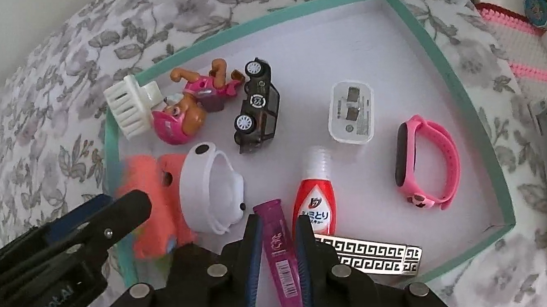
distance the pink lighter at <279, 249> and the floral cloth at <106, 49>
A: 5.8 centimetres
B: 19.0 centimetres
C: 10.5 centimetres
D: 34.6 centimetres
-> D
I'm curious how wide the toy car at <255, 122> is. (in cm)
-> 2.6 centimetres
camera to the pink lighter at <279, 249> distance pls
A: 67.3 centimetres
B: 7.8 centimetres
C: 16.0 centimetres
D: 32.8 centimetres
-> C
